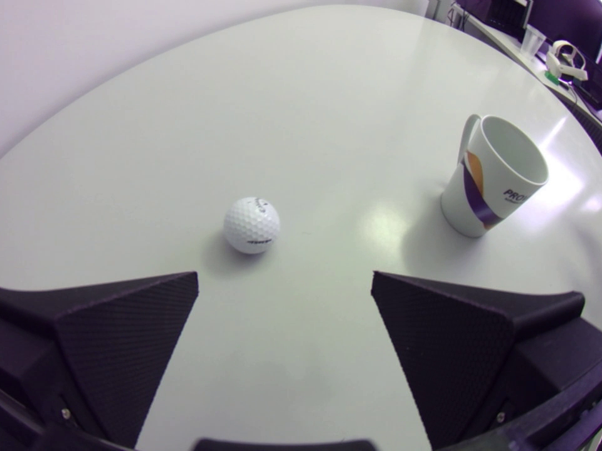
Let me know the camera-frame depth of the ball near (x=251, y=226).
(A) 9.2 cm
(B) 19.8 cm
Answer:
(B) 19.8 cm
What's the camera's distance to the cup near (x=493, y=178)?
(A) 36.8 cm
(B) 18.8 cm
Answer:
(B) 18.8 cm
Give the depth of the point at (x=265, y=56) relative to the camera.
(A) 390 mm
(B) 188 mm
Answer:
(A) 390 mm
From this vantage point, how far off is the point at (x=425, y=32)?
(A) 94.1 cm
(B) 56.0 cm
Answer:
(B) 56.0 cm
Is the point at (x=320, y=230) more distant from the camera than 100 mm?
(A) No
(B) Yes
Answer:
(B) Yes
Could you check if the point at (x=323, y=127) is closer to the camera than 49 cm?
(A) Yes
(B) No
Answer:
(A) Yes
